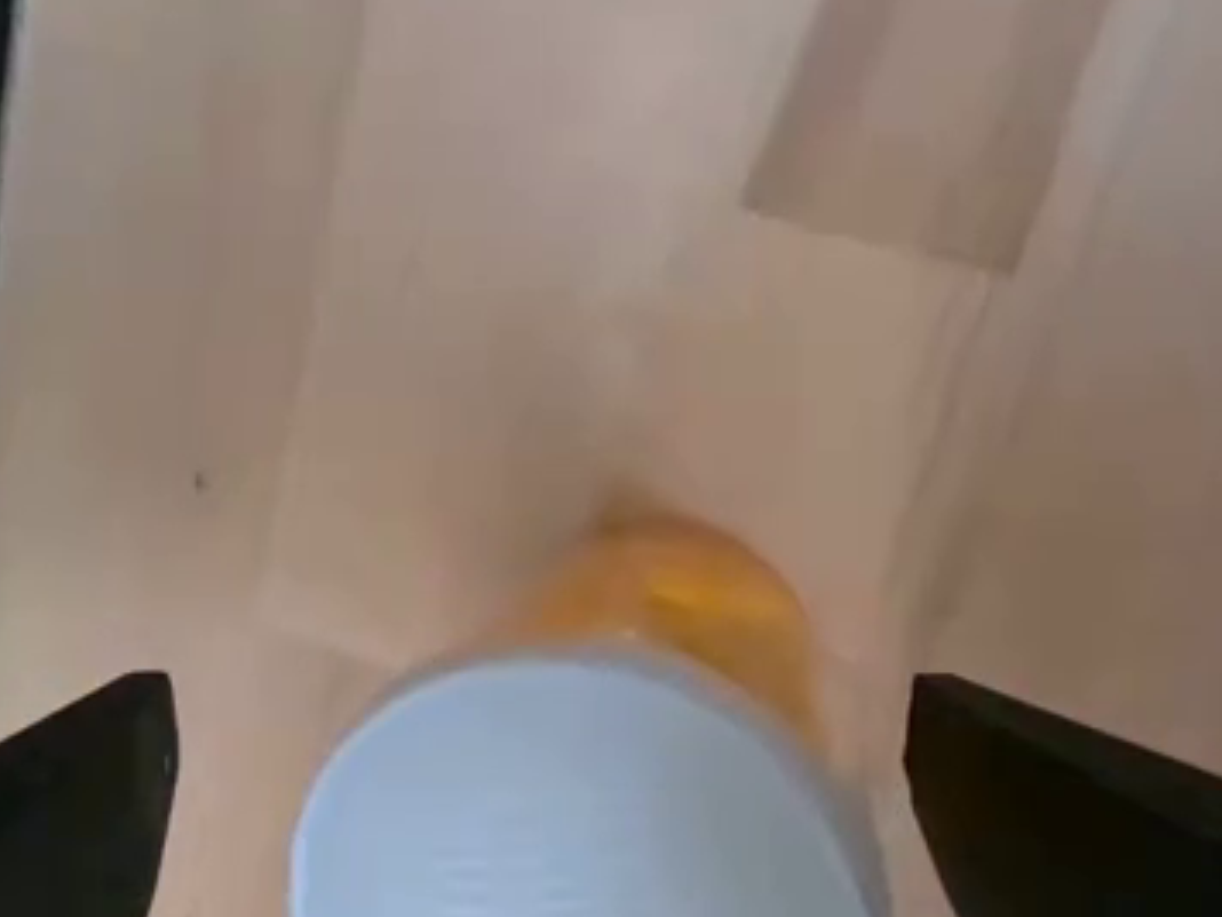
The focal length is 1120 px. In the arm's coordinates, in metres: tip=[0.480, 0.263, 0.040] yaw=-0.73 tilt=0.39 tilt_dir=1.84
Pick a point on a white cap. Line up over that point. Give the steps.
White cap: at (588, 911)
Going straight down, the gripper lands at: (556, 713)
Offset right in the picture ≈ 0.010 m
Offset up in the picture ≈ -0.005 m
Picture right, in the arm's axes = (cos(yaw), sin(yaw)) = (cos(-0.73), sin(-0.73)) = (0.745, -0.667)
Picture up, in the arm's axes = (-sin(yaw), cos(yaw)) = (0.667, 0.745)
Move = offset right * picture right + offset up * picture up = 0.010 * (0.745, -0.667) + (-0.005) * (0.667, 0.745) = (0.004, -0.010) m
New position = tip + move = (0.480, 0.263) + (0.004, -0.010) = (0.484, 0.253) m
Distance to move = sqrt(0.004^2 + (-0.010)^2) = 0.011 m
Lined up to begin with (within 0.02 m)? 0.011 < 0.02, so yes
